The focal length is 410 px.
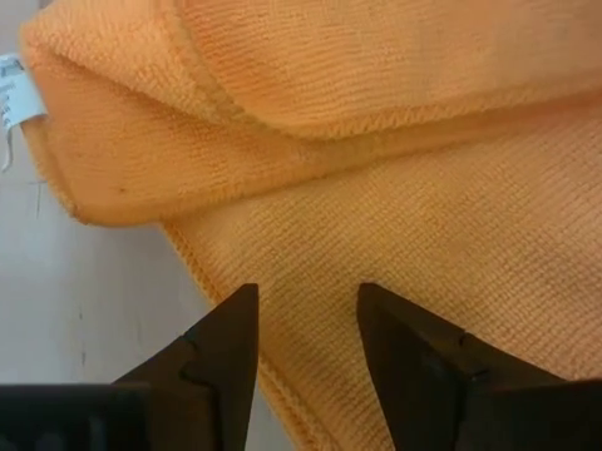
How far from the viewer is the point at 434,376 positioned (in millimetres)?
69

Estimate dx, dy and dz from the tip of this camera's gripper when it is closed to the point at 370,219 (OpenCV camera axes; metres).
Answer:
(0.017, -0.021, 0.004)

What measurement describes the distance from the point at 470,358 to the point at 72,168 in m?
0.105

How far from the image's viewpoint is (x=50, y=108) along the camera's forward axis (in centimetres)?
10.5

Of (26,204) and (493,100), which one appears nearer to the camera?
(493,100)

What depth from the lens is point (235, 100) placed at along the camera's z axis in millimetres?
104

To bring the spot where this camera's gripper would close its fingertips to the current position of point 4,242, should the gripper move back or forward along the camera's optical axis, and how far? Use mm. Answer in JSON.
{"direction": "forward", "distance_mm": 25}

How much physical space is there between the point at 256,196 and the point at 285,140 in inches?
0.70

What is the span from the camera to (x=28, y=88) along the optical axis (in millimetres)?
104

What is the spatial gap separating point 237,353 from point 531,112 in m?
0.097

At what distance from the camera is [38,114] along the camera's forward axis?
104 millimetres

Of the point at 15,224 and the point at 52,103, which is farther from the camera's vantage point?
the point at 15,224

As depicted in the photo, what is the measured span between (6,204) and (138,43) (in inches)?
3.31

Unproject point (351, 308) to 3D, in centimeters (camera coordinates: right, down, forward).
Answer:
(1.4, 2.3, 11.2)

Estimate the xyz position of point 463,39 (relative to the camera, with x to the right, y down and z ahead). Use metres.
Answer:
(0.043, -0.050, 0.112)

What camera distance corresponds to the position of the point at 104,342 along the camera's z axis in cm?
12.6

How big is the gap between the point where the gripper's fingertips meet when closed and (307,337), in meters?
0.012

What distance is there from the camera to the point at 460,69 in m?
0.110

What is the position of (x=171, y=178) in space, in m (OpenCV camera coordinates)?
(-0.037, -0.013, 0.113)

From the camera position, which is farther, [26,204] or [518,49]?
[26,204]

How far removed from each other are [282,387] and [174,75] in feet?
0.283

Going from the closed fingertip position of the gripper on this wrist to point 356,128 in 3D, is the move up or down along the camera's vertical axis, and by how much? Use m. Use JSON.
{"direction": "up", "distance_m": 0.044}

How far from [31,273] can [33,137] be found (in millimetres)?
52

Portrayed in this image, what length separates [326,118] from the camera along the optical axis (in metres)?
0.107

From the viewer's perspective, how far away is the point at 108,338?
0.125 meters
